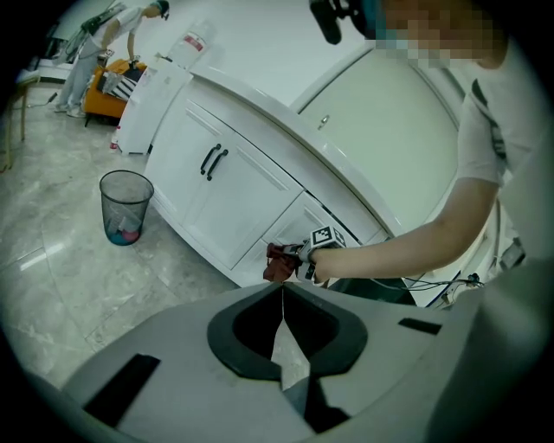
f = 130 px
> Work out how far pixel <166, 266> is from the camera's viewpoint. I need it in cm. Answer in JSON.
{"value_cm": 48.6}
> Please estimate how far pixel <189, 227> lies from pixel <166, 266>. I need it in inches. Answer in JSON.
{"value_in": 9.5}
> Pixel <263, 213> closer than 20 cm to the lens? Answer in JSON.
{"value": false}
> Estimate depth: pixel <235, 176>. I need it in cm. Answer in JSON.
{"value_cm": 40.2}
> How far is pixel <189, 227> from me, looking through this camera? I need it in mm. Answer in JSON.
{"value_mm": 483}
